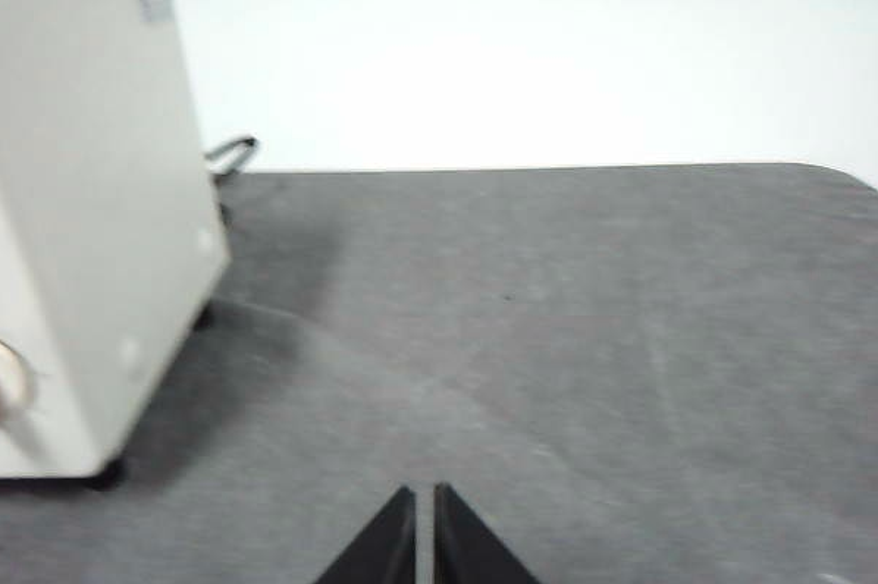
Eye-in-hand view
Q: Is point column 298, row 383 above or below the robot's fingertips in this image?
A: above
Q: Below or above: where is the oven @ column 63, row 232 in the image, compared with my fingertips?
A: above
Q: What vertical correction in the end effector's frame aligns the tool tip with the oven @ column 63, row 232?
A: up by 2.4 centimetres
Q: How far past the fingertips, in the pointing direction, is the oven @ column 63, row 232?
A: approx. 13.6 centimetres
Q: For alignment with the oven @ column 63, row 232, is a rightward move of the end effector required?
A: no
